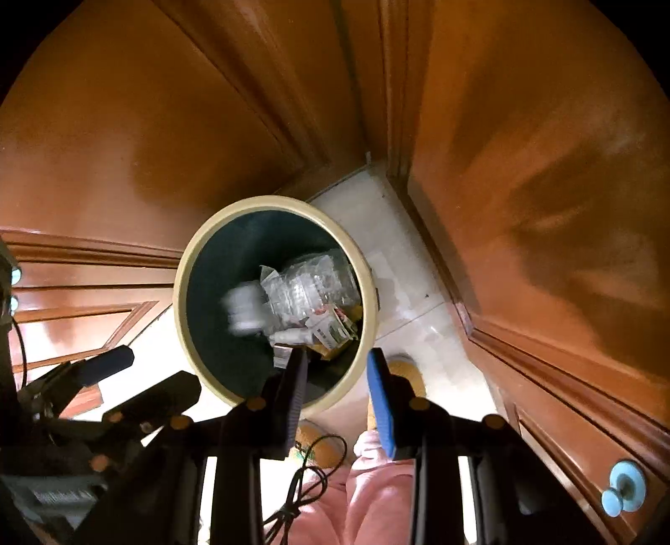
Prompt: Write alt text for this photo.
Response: A gripper hovers over a round bin holding clear plastic waste, in a corner between wooden cabinets.

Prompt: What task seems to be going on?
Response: Putting rubbish in a bin

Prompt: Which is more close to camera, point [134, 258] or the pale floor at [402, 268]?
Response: Point [134, 258]

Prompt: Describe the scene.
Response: A black gripper is seen from above, over a round bin with a cream rim and a dark inside that holds clear plastic and other waste. The bin stands on a pale floor in a corner between glossy brown wooden cabinets with light blue knobs. A person in pink trousers stands close by, and a black cable hangs near their legs.

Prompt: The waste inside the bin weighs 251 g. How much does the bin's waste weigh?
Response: 251 g

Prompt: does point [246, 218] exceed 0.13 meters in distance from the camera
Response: Yep

